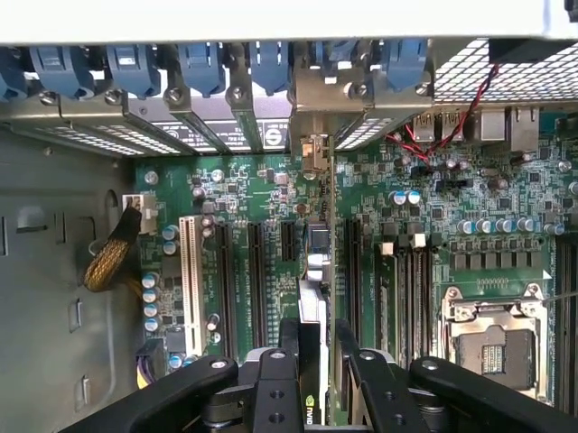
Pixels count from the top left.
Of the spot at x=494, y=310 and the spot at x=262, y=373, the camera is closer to the spot at x=262, y=373.
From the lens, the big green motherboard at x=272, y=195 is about 0.225 m away.
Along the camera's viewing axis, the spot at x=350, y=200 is 0.227 m out.
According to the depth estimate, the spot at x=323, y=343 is 0.145 m from the camera.
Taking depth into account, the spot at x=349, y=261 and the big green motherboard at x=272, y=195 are 0.064 m apart.
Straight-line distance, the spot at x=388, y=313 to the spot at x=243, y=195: 0.121 m.
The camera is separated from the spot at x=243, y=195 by 0.225 m.
